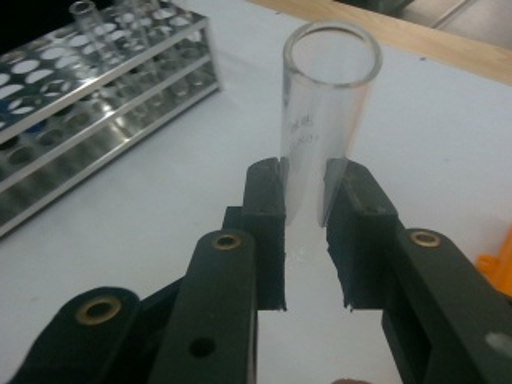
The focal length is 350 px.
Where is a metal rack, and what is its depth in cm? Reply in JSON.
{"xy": [47, 109], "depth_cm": 23.3}
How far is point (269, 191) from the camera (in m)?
0.09
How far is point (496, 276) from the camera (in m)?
0.18
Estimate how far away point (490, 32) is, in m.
1.66
